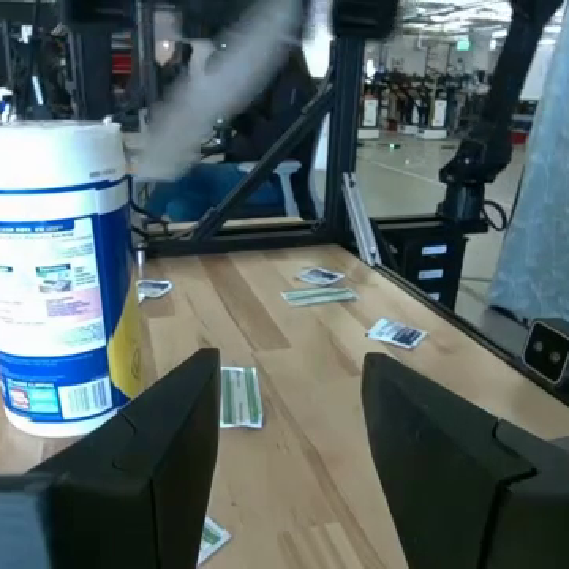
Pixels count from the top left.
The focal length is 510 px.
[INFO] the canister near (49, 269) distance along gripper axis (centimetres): 21.8
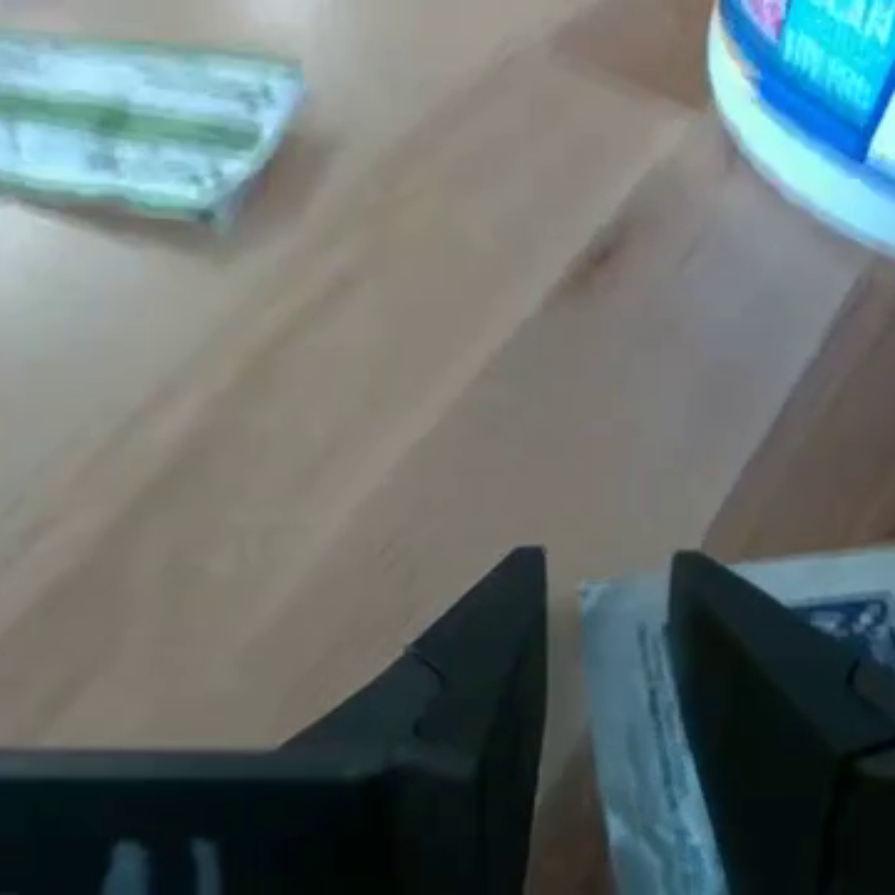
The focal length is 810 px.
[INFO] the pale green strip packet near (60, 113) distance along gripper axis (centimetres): 7.9
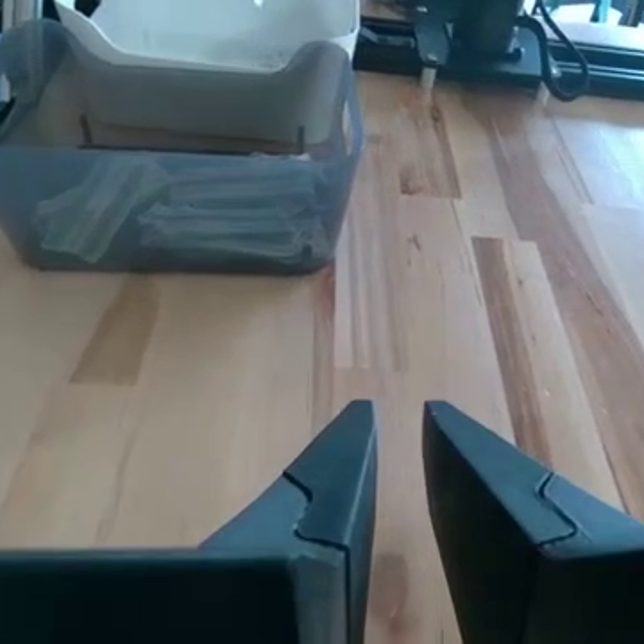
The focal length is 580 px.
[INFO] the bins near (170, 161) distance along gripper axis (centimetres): 18.7
